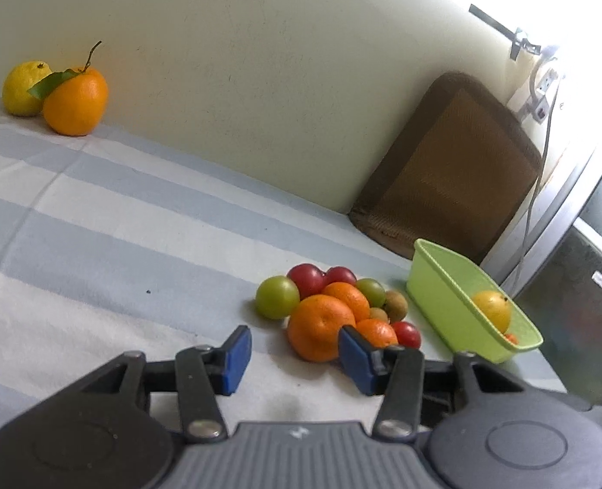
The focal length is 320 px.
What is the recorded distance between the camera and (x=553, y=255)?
547 mm

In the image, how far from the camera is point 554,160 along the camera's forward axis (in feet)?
1.821

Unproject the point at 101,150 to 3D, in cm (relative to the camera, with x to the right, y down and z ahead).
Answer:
(-20.4, -9.9, 27.4)

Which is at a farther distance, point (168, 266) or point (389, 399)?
point (168, 266)

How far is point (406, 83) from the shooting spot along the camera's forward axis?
0.405m

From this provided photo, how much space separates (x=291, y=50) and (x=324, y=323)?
33.8 cm

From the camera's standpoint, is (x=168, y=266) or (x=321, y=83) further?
(x=321, y=83)

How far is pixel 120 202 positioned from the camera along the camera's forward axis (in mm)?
220

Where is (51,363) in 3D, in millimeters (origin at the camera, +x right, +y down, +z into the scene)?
(-108, 50, 101)

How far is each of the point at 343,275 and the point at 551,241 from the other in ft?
1.987

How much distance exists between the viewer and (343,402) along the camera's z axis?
17.1 centimetres

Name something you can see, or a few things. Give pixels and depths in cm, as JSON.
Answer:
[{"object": "striped counter", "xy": [76, 220], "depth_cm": 17.6}]

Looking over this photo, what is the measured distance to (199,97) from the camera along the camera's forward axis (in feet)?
1.180

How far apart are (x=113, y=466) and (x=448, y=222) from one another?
60.6cm

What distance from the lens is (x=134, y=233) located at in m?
0.201

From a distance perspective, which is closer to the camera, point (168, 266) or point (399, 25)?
point (168, 266)

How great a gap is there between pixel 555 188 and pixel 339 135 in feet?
1.786

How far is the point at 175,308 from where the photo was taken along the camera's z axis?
169mm
